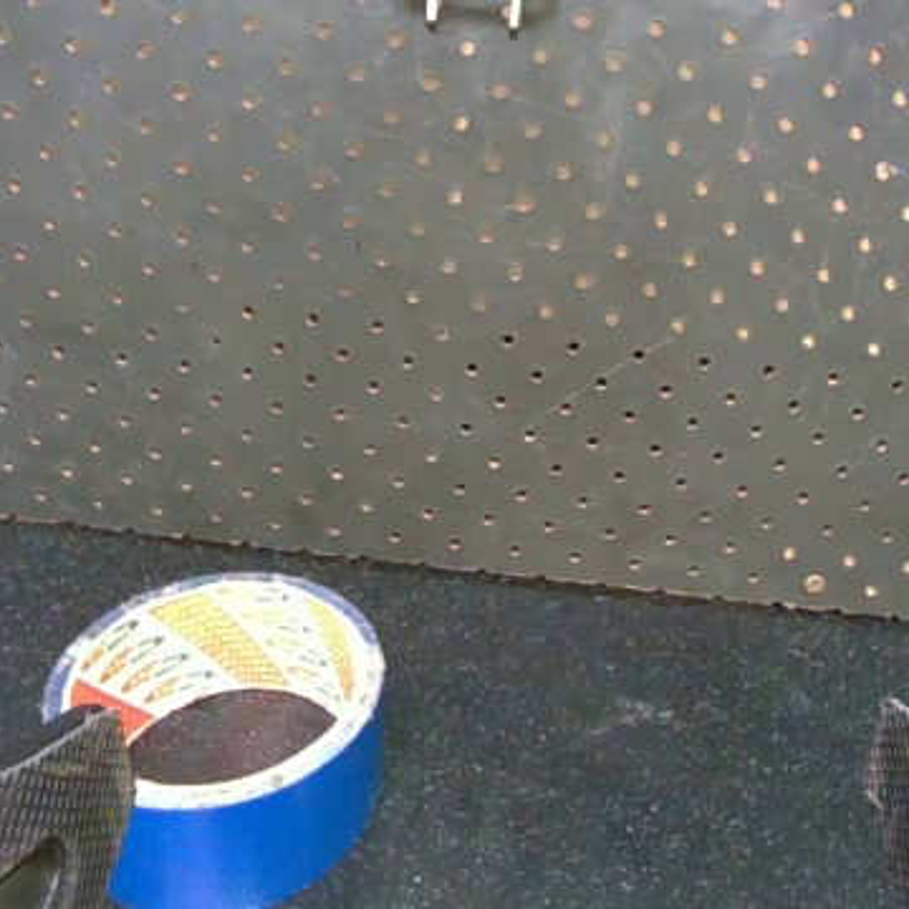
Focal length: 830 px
Query: Would lifting the tape roll at pixel (223,728) straight up in the picture leave it on the left side of the image?
Result: Yes.
Query: To extend this photo's scene beyond the gripper, continuing away from the tape roll at pixel (223,728), should I add canvas on the left or right edge?
Result: Right.
